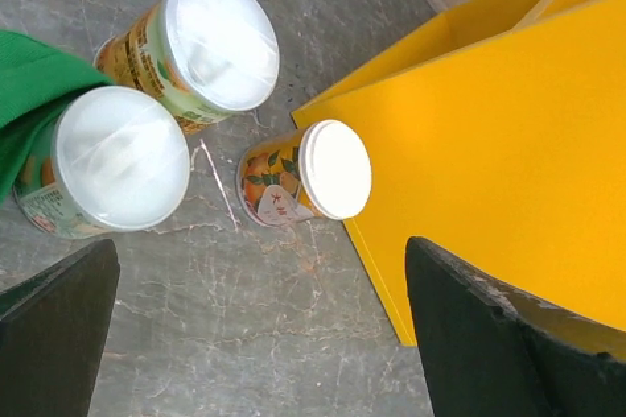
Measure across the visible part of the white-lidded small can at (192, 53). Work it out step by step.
Real size ≈ 6.8 cm
Edge pixels: (153, 6), (240, 111)
Size in pixels = √((240 - 153)² + (111 - 6)²) = 136 px
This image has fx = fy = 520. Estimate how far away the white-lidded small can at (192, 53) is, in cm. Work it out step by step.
Depth = focal length · real size / size in pixels = 520 · 6.8 / 136 = 26.0 cm
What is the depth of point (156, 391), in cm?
30.1
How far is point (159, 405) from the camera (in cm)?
30.1
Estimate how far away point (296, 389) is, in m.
0.377
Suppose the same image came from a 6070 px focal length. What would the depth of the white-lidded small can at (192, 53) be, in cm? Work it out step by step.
Depth = focal length · real size / size in pixels = 6070 · 6.8 / 136 = 303.5 cm
